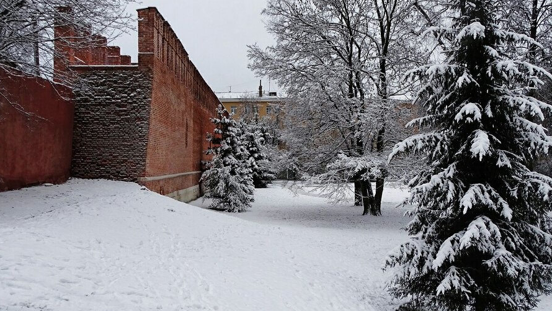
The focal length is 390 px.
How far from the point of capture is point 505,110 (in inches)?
229

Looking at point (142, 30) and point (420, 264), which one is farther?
point (142, 30)

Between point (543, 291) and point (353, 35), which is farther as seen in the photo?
point (353, 35)

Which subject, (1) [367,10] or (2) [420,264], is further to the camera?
(1) [367,10]

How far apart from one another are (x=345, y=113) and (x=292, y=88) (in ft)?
8.46

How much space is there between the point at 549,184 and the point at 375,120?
7606 millimetres

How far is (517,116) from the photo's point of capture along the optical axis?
5.74 meters

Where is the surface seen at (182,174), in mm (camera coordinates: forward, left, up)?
(16599, 3897, -795)

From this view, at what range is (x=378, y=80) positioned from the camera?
575 inches

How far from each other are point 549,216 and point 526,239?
3.26 ft

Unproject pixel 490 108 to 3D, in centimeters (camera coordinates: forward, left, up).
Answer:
(583, -330, 71)

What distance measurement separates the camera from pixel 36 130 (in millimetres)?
9468

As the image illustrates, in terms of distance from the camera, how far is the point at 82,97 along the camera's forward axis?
11505 millimetres

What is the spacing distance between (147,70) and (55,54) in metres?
3.52

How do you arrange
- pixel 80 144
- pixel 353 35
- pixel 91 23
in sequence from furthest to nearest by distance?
pixel 353 35 → pixel 80 144 → pixel 91 23

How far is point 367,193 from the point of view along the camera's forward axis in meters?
15.5

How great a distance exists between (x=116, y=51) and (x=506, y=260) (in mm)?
14592

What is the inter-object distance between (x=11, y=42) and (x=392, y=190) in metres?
29.3

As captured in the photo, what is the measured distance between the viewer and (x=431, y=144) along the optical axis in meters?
6.24

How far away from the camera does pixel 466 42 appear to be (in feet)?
19.6

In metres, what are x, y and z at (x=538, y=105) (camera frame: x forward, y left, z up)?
(5.49, -3.83, 0.73)

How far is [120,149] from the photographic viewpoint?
1145 cm

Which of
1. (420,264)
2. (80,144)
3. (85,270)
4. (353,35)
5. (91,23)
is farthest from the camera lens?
(353,35)
